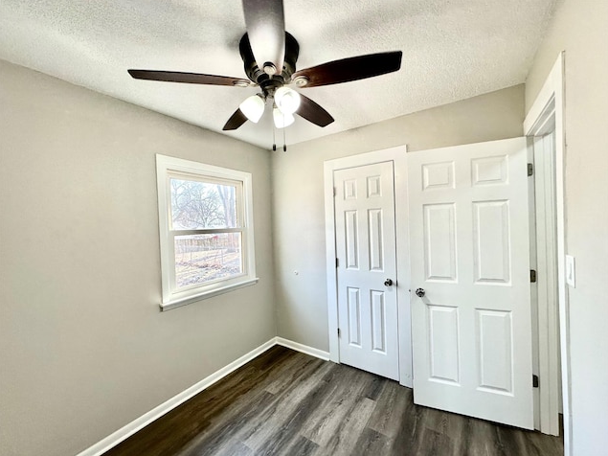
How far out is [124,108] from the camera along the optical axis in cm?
170

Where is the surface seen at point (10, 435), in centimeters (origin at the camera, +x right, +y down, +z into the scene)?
(-154, 109, 124)

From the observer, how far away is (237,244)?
103 inches

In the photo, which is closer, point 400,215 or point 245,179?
point 400,215

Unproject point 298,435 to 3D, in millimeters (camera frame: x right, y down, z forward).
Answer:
(-41, 1429, 1635)

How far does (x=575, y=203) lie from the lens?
904 mm

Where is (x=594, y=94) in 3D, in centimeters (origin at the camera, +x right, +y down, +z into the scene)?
(93, -43, 76)

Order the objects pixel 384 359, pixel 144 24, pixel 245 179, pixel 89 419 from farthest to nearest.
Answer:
pixel 245 179 > pixel 384 359 > pixel 89 419 > pixel 144 24

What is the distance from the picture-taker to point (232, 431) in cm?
169

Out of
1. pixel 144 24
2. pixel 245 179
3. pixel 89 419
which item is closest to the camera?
pixel 144 24

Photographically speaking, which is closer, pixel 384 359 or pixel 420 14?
pixel 420 14

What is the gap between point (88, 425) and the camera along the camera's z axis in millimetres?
1501

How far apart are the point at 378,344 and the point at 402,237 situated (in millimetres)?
1042

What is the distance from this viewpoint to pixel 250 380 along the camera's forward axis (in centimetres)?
223

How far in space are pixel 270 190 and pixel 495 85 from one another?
2.24 meters

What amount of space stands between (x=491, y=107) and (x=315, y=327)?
8.27 feet

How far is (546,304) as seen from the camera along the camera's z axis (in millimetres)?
1531

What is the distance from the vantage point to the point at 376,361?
7.33 feet

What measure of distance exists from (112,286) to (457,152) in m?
2.60

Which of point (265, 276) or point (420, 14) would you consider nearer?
point (420, 14)

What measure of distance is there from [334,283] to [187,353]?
1482 millimetres

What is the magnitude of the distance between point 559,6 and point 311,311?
2.70 metres

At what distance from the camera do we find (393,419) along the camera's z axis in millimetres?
1745
